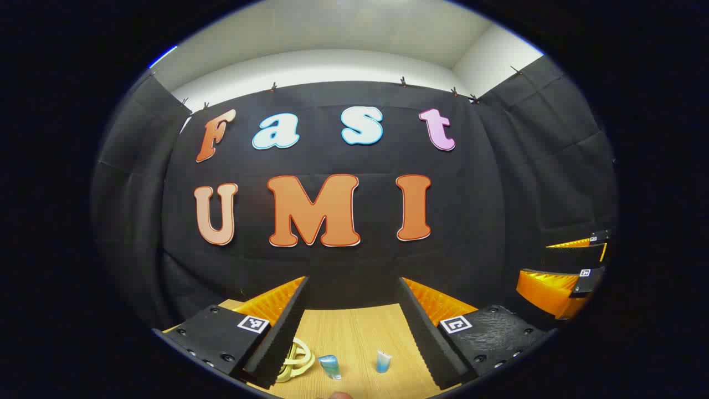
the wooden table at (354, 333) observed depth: 57.0 centimeters
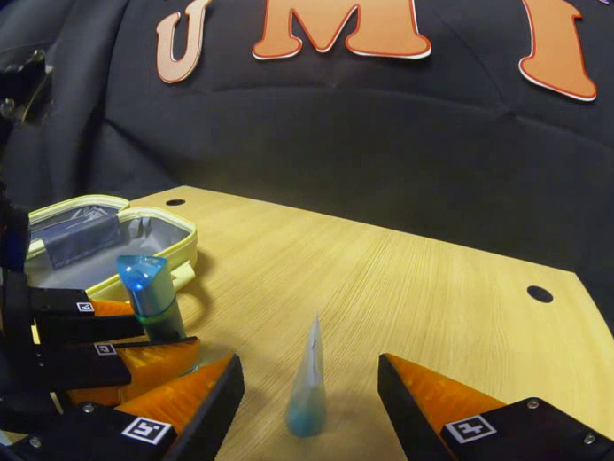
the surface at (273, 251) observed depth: 47.2 centimeters
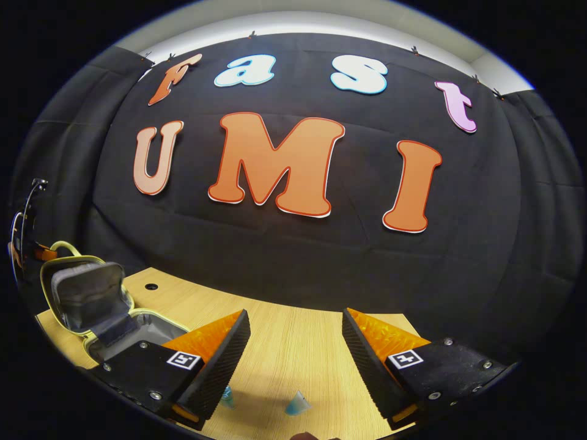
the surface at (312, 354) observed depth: 39.0 centimeters
